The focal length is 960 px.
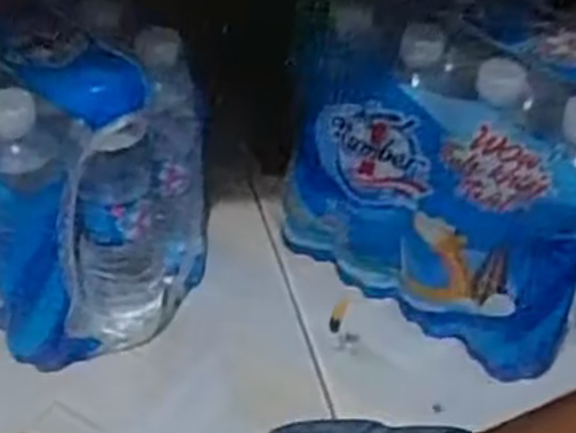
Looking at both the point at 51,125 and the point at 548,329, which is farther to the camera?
the point at 548,329

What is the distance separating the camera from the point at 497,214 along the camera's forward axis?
687 mm

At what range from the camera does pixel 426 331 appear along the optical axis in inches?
30.80

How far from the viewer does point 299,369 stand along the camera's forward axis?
2.443 feet

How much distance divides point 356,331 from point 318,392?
6.9 cm

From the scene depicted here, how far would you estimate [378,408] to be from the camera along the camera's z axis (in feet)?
2.418

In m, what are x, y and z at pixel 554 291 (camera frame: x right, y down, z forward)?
(0.183, 0.054, 0.694)

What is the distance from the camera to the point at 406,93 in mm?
707

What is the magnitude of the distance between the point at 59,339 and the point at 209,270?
15.2 centimetres

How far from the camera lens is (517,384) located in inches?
29.65

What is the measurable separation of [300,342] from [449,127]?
20.1 centimetres

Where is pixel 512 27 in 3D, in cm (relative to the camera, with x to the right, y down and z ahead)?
(15.4, -12.9, 71.0)

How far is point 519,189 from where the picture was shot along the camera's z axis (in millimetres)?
666

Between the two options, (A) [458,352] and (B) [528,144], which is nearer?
(B) [528,144]

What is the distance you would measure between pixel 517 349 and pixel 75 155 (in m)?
0.356

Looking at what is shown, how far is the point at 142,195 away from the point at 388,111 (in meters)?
0.188

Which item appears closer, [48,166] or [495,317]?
[48,166]

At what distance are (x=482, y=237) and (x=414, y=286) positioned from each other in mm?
88

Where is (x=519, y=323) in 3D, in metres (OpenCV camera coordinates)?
(0.166, 0.079, 0.719)

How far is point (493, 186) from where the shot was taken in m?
0.680

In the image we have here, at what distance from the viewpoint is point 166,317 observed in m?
0.776
